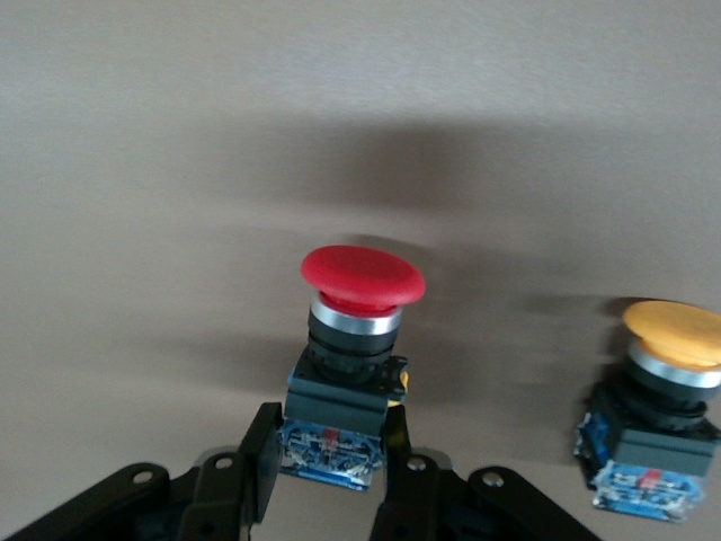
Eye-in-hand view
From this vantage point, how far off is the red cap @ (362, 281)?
Roughly 13.1 cm.
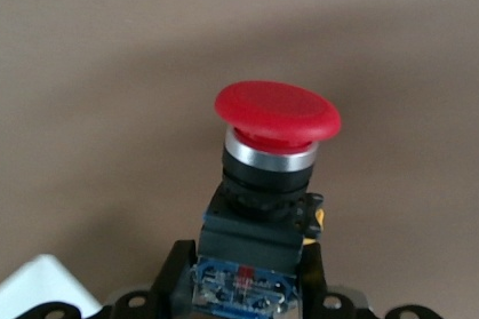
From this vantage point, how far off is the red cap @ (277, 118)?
Roughly 13.2 cm.
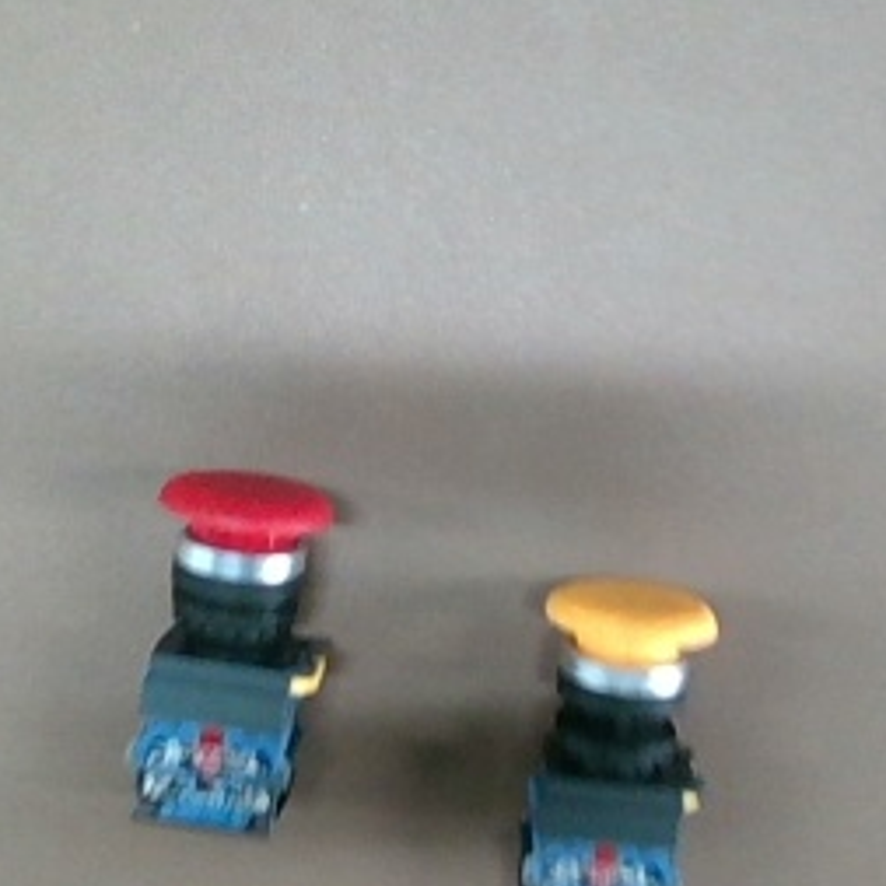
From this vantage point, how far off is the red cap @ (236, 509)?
Roughly 29.6 cm.
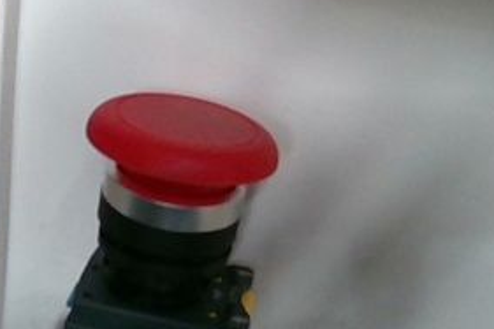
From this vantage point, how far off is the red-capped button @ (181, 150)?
Roughly 13.0 cm.
